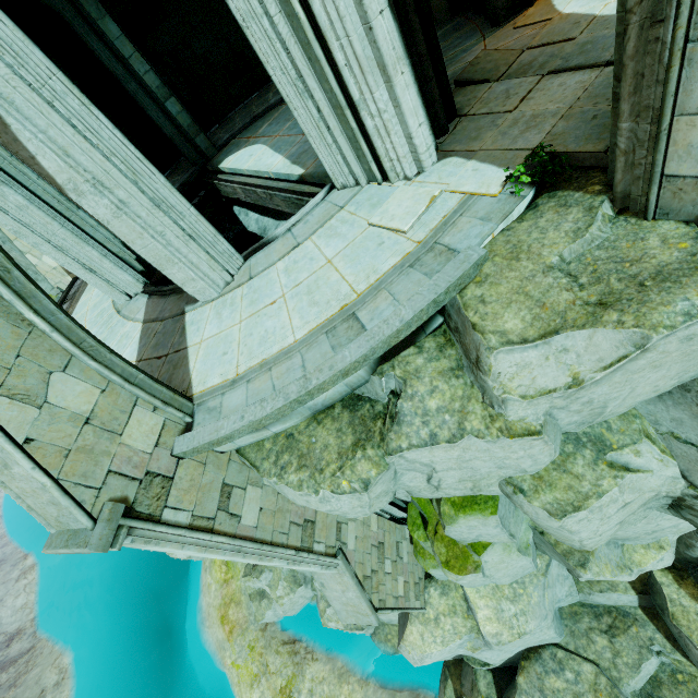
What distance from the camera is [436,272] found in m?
4.02

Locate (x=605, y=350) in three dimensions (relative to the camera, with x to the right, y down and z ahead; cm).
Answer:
(217, 1, 295)

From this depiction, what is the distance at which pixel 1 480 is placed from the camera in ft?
11.5

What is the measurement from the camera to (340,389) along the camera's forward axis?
448cm

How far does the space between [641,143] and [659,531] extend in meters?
7.33

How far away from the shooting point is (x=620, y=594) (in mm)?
9062

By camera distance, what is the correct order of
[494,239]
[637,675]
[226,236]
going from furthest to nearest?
[226,236], [637,675], [494,239]

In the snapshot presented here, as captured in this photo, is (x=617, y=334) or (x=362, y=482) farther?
(x=362, y=482)

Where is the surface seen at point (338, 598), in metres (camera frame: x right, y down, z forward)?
(-0.22, 5.40, 7.56)

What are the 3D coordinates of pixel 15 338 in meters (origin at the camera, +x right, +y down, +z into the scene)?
(-3.20, -0.10, 3.36)

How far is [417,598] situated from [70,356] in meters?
10.7

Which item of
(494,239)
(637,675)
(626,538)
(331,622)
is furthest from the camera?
(331,622)

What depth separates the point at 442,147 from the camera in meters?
5.34

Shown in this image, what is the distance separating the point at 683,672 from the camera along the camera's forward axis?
27.3 feet

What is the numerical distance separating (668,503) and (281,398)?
5450mm

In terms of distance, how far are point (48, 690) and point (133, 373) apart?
31217 mm

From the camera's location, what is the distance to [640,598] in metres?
8.92

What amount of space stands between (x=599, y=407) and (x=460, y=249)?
2.21 meters

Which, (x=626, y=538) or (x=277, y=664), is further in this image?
(x=277, y=664)

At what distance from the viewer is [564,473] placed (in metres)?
4.13

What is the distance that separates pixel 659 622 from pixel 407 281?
11.5 meters

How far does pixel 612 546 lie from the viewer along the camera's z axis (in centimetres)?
725

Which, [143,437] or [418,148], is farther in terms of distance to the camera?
[418,148]
